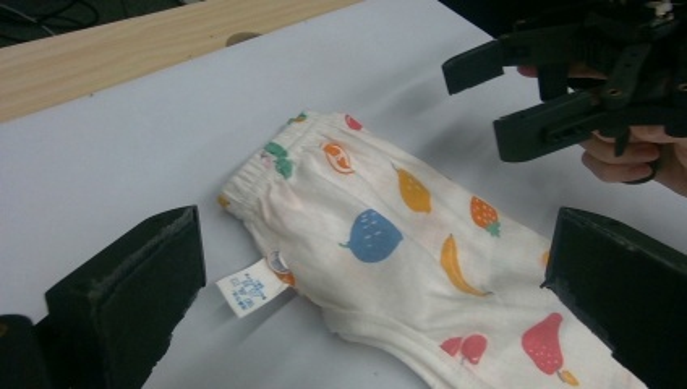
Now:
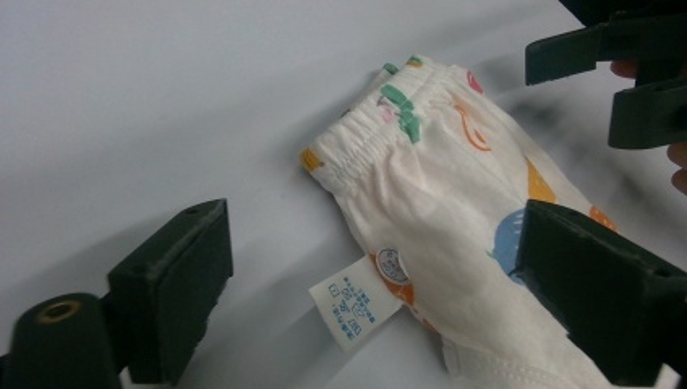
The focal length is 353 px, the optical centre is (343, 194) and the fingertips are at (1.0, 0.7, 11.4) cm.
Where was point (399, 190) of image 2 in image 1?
[274, 212]
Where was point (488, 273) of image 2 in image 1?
[338, 257]
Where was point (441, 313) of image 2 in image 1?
[312, 289]
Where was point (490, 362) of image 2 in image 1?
[339, 314]
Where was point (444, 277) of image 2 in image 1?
[310, 264]
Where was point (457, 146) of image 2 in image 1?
[317, 176]
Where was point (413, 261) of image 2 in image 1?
[289, 257]
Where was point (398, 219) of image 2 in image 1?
[278, 231]
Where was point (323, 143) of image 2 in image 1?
[226, 190]
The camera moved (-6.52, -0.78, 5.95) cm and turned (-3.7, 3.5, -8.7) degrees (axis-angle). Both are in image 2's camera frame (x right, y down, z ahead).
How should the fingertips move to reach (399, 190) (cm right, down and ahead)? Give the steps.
In image 1: (274, 212)
Lens distortion: small
Corrected for the turn = (274, 212) rotated by (3.7, -3.5, 8.7) degrees = (251, 177)
Shift in x = 251 - 399 = -148 px
Pixels from centre = 251 - 343 = -92 px
Depth = (focal length * move right - pixels from centre * move ahead) / shift = (353 * (-6.52) - (-92) * 5.95) / (-148) = (-2301.56 - (-547.4)) / (-148) = -1754.16 / (-148) = 11.9 cm
Right of the camera = (x - centre x) * depth / focal length = (399 - 343) * 11.9 / 353 = 1.9 cm
Down from the camera = (y - centre y) * depth / focal length = (190 - 194) * 11.9 / 353 = -0.1 cm
Offset = (right, down, depth) - fingertips = (1.9, -0.1, 11.9) - (1.0, 0.7, 11.4) = (0.9, -0.8, 0.5) cm
Between the fingers? maybe
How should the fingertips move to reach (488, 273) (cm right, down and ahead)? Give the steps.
In image 1: (338, 257)
Lens distortion: small
Corrected for the turn = (338, 257) rotated by (3.7, -3.5, 8.7) degrees = (309, 231)
Shift in x = 309 - 488 = -179 px
Pixels from centre = 309 - 343 = -34 px
Depth = (focal length * move right - pixels from centre * move ahead) / shift = (353 * (-6.52) - (-34) * 5.95) / (-179) = (-2301.56 - (-202.3)) / (-179) = -2099.26 / (-179) = 11.7 cm
Right of the camera = (x - centre x) * depth / focal length = (488 - 343) * 11.7 / 353 = 4.8 cm
Down from the camera = (y - centre y) * depth / focal length = (273 - 194) * 11.7 / 353 = 2.6 cm
Offset = (right, down, depth) - fingertips = (4.8, 2.6, 11.7) - (1.0, 0.7, 11.4) = (3.8, 1.9, 0.3) cm
Between the fingers? no
